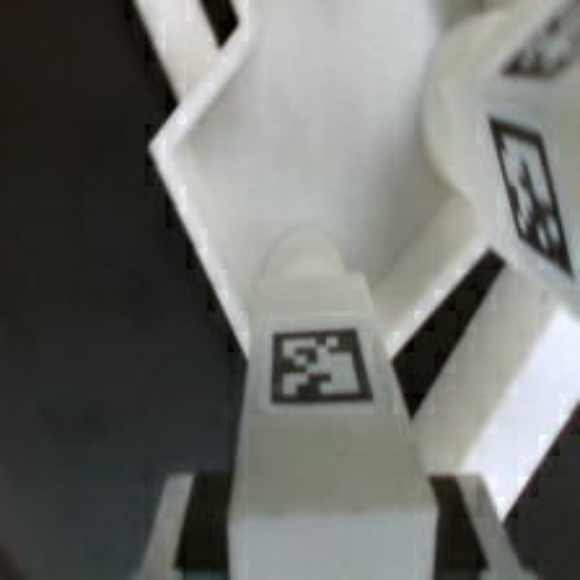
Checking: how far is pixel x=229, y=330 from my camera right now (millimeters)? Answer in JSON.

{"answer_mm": 154}

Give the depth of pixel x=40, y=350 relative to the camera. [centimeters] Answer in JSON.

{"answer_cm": 15}

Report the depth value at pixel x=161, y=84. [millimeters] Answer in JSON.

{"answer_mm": 138}

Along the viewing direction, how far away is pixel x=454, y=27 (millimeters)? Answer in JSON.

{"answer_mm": 138}

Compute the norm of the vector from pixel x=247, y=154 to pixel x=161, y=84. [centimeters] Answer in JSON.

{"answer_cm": 3}

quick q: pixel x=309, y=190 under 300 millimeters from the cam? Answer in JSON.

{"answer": true}

